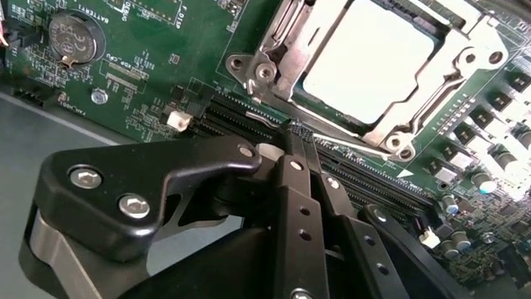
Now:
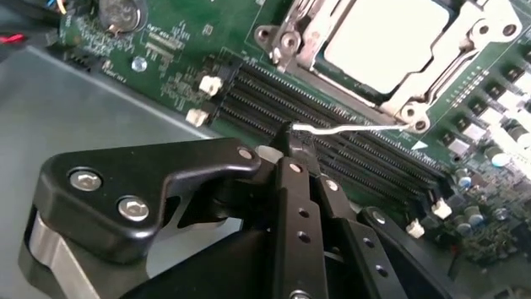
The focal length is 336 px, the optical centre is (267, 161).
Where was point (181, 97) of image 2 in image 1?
[149, 130]
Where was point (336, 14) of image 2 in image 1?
[314, 43]
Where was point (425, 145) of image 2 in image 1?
[411, 173]
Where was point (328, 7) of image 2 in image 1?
[306, 35]
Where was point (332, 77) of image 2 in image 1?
[311, 107]
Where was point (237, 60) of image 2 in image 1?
[208, 91]
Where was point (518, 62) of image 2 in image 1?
[505, 89]
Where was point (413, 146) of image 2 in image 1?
[398, 174]
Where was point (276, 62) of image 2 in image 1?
[251, 93]
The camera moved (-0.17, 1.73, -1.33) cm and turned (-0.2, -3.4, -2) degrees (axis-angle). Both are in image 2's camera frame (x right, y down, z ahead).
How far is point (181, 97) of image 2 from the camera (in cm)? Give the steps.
In image 1: (149, 130)
Lens distortion: small
With the camera's turn undone = (149, 130) rotated by (0.2, 3.4, 2) degrees = (172, 126)
Parallax in y = 126 - 97 = 29 px
Pixels from centre = 126 - 161 = -35 px
Depth = (focal length × move down - pixels from centre × move ahead) / parallax = (336 × 1.73 - (-35) × (-1.33)) / 29 = (581.28 - 46.55) / 29 = 534.73 / 29 = 18.4 cm
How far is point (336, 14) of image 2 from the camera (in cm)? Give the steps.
In image 1: (314, 43)
Lens distortion: small
With the camera's turn undone = (314, 43) rotated by (0.2, 3.4, 2) degrees = (339, 43)
Parallax in y = 43 - 14 = 29 px
Pixels from centre = 43 - 161 = -118 px
Depth = (focal length × move down - pixels from centre × move ahead) / parallax = (336 × 1.73 - (-118) × (-1.33)) / 29 = (581.28 - 156.94) / 29 = 424.34 / 29 = 14.6 cm
